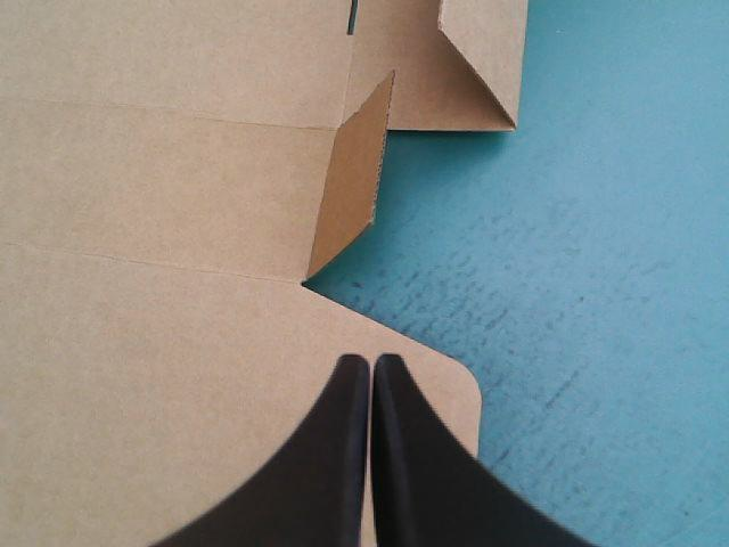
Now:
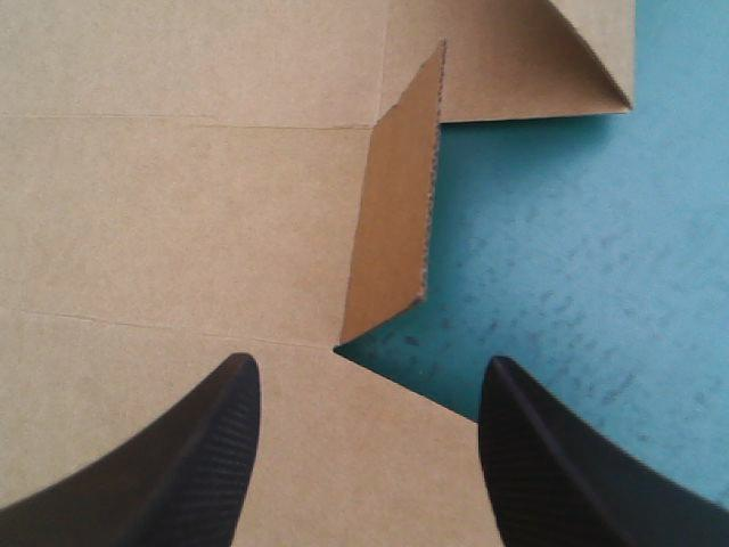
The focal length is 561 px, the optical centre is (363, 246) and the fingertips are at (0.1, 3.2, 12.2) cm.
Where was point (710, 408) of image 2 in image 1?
[556, 332]
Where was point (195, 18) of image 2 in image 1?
[201, 36]
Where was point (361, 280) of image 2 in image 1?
[324, 232]
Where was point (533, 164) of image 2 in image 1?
[450, 164]
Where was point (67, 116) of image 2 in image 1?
[89, 103]
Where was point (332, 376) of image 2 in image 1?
[298, 302]
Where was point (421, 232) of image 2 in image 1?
[372, 186]
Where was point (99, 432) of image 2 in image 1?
[110, 344]
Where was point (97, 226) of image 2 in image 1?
[114, 189]
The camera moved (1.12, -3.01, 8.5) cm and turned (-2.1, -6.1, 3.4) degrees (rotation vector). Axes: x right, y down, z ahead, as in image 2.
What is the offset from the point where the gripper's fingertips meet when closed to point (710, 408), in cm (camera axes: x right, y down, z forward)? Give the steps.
Same point in image 1: (556, 332)
Lens distortion: small
Corrected for the turn = (556, 332) rotated by (2.1, 6.1, -3.4) degrees = (629, 301)
Parallax in y = 301 - 408 = -107 px
Pixels from centre = 301 - 246 = 55 px
Depth = (focal length * move down - pixels from centre * move ahead) / parallax = (561 * (-3.01) - 55 * 8.5) / (-107) = (-1688.61 - 467.5) / (-107) = -2156.11 / (-107) = 20.2 cm
Right of the camera: about 12.3 cm
Down from the camera: about 5.8 cm
Offset = (right, down, depth) - fingertips = (12.3, 5.8, 20.2) - (0.1, 3.2, 12.2) = (12.2, 2.6, 8.0) cm
Between the fingers? no
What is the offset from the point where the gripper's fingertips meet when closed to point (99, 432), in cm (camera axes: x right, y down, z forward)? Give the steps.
Same point in image 1: (110, 344)
Lens distortion: small
Corrected for the turn = (110, 344) rotated by (2.1, 6.1, -3.4) degrees = (185, 332)
Parallax in y = 332 - 432 = -100 px
Pixels from centre = 332 - 246 = 86 px
Depth = (focal length * move down - pixels from centre * move ahead) / parallax = (561 * (-3.01) - 86 * 8.5) / (-100) = (-1688.61 - 731) / (-100) = -2419.61 / (-100) = 24.2 cm
Right of the camera: about -11.2 cm
Down from the camera: about 7.9 cm
Offset = (right, down, depth) - fingertips = (-11.2, 7.9, 24.2) - (0.1, 3.2, 12.2) = (-11.3, 4.7, 12.0) cm
Between the fingers? no
